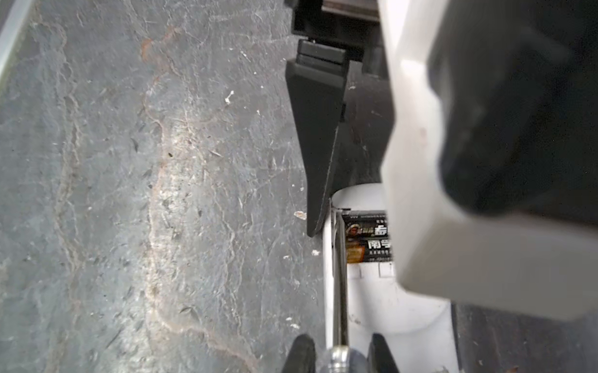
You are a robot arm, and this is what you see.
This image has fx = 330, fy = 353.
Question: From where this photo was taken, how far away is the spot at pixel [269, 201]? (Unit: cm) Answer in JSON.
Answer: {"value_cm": 17.1}

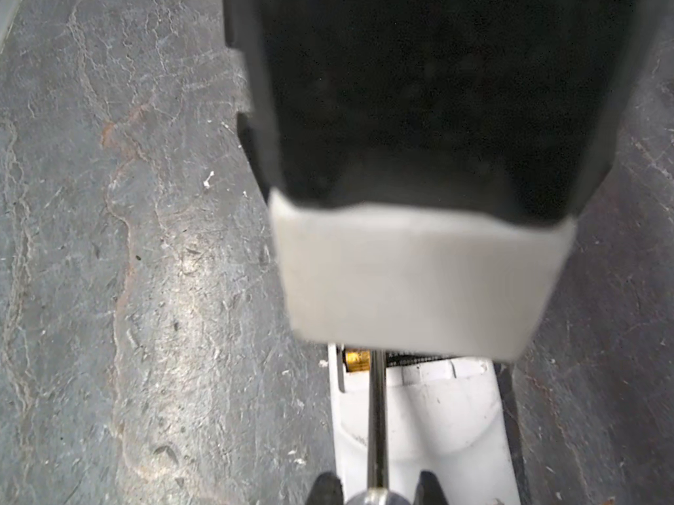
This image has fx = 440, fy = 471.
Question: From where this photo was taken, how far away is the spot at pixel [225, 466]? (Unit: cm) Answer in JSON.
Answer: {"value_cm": 15.6}

